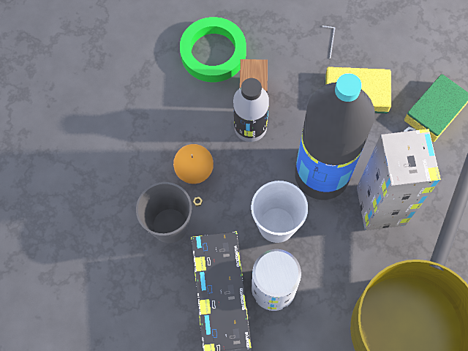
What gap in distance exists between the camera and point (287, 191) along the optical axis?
107.0 cm

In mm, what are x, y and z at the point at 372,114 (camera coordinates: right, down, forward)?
(177, -78, 921)

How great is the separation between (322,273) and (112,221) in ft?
1.100

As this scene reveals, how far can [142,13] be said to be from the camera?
4.118 ft

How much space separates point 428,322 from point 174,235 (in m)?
0.396

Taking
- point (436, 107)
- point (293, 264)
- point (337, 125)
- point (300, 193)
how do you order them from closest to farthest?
1. point (337, 125)
2. point (293, 264)
3. point (300, 193)
4. point (436, 107)

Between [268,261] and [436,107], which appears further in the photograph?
[436,107]

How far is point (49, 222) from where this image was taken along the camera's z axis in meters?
1.128

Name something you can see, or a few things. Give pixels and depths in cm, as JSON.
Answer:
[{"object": "can", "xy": [275, 279], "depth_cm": 96.9}, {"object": "bottle", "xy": [333, 137], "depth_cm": 91.1}]

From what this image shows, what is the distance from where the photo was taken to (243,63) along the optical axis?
1.143 metres

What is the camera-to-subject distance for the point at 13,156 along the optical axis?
1167 millimetres

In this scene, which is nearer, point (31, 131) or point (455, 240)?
point (455, 240)

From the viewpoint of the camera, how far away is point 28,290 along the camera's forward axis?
1092mm

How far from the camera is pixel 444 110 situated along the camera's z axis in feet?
3.775

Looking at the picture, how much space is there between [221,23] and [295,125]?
0.715ft

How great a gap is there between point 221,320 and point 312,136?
0.282 meters

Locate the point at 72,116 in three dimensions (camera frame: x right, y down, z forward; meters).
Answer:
(-0.267, -0.097, 1.190)

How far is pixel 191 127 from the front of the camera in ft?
3.872
